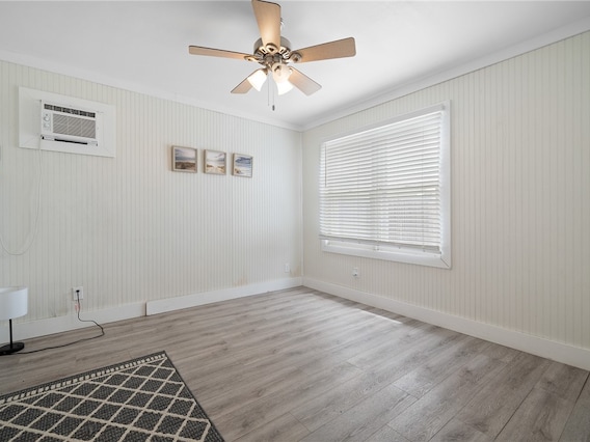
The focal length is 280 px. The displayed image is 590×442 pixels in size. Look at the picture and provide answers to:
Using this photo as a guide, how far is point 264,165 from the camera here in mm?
4411

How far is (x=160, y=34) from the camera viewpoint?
2.37 metres

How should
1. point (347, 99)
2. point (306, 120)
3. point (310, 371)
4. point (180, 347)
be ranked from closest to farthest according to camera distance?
1. point (310, 371)
2. point (180, 347)
3. point (347, 99)
4. point (306, 120)

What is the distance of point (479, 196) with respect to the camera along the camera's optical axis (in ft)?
9.17

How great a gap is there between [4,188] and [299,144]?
3741 mm

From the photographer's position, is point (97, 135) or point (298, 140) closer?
point (97, 135)

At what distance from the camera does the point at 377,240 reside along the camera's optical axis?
370 cm

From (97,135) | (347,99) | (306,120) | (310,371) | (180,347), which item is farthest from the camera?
(306,120)

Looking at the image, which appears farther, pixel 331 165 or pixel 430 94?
pixel 331 165

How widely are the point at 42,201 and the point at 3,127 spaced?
28.8 inches

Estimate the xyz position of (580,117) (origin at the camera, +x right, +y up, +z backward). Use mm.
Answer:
(2225, 808, -2246)

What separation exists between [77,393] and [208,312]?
165cm

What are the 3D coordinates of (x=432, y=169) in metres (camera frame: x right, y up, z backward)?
(1.51, 0.57, -3.13)

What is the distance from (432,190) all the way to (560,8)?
5.43 ft

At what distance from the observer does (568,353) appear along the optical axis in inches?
90.0

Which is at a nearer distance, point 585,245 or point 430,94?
point 585,245

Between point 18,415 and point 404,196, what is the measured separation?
3686mm

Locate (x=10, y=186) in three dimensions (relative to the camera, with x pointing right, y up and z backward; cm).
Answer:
(-265, 33, -260)

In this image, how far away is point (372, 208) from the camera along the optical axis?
3767 mm

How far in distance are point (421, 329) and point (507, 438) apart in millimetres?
1474

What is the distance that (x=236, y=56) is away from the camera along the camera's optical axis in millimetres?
2153

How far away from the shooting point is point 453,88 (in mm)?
2967

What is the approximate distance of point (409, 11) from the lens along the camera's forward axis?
2140 mm
